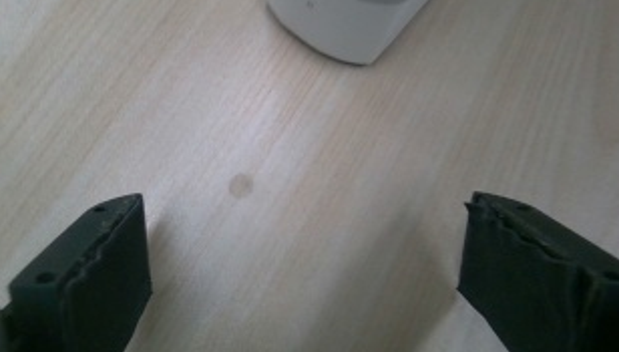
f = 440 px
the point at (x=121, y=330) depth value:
7.2 cm.
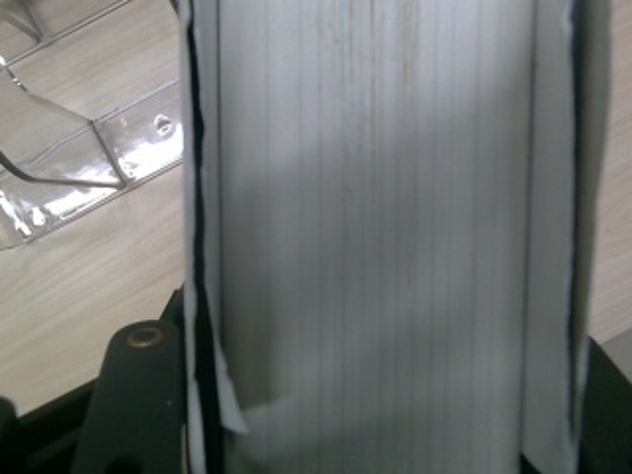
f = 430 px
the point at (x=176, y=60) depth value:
25.7 cm.
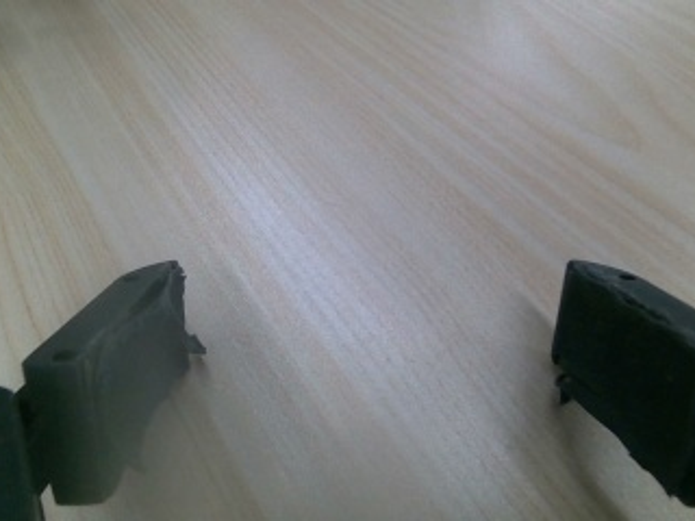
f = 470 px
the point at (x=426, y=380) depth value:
10.2 cm.
